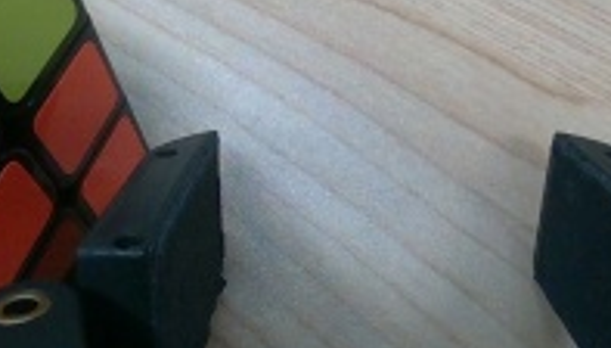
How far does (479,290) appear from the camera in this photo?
0.349 feet

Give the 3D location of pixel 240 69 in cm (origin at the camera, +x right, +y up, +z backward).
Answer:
(-1.2, 2.0, -12.7)

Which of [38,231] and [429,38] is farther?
[429,38]

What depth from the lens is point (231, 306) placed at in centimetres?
10.6

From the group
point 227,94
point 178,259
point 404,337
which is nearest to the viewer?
point 178,259

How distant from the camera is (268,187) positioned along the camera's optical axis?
0.379 ft

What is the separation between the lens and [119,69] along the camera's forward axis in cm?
12.8

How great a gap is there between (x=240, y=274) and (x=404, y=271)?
0.026 meters

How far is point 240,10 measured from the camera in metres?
0.133

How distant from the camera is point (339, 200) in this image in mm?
114

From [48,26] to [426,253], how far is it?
66mm

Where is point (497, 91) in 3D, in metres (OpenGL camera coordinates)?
(0.035, 0.015, -0.123)

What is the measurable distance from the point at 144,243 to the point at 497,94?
8.0cm

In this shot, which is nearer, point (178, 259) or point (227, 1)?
point (178, 259)

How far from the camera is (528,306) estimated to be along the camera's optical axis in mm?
105

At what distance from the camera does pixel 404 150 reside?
0.118 m

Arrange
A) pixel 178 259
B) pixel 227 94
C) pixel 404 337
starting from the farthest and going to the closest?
pixel 227 94 → pixel 404 337 → pixel 178 259

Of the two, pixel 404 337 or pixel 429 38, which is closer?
pixel 404 337

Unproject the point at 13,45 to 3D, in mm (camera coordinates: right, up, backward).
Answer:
(-31, 14, -71)

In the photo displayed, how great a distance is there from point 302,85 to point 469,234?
0.041m

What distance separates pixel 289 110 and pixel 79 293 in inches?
2.55

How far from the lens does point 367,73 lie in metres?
0.126
